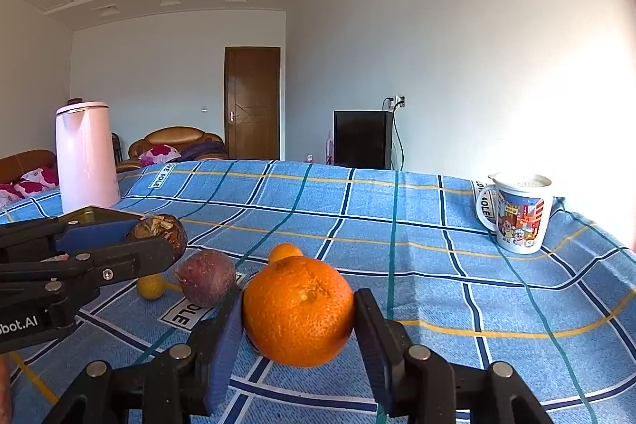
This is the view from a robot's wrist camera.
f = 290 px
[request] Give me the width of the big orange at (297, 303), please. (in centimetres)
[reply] Roughly 4.3 centimeters
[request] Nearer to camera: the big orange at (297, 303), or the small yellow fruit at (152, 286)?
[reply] The big orange
